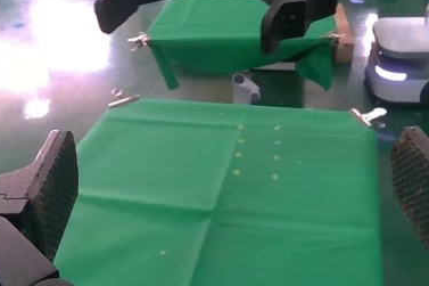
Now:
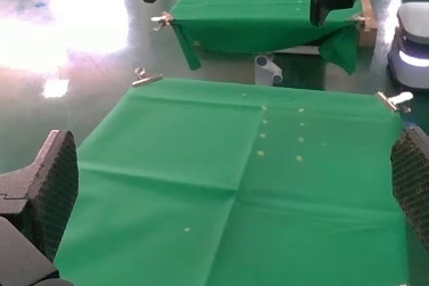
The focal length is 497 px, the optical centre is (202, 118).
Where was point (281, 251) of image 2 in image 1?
[258, 270]
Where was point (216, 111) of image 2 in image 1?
[193, 130]
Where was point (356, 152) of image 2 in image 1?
[332, 168]
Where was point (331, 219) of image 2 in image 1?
[307, 237]
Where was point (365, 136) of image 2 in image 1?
[341, 152]
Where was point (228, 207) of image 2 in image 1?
[204, 229]
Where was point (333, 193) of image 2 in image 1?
[309, 210]
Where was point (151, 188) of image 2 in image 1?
[129, 210]
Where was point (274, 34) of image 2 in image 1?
[250, 53]
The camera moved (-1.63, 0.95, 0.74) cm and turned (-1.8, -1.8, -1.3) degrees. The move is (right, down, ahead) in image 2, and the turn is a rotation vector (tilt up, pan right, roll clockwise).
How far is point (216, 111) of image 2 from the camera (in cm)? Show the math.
Same point in image 1: (193, 130)
Lens distortion: small
Without the rotation = (193, 130) rotated by (1.8, 1.8, 1.3) degrees = (209, 114)
Parallax in x = 209 − 216 = -7 px, too small to triangulate
Depth ≈ 106.6 cm
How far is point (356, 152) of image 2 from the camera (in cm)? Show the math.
Same point in image 1: (332, 168)
Lens distortion: small
Without the rotation = (332, 168) rotated by (1.8, 1.8, 1.3) degrees = (347, 156)
Parallax in x = 347 − 356 = -9 px, too small to triangulate
Depth ≈ 94.7 cm
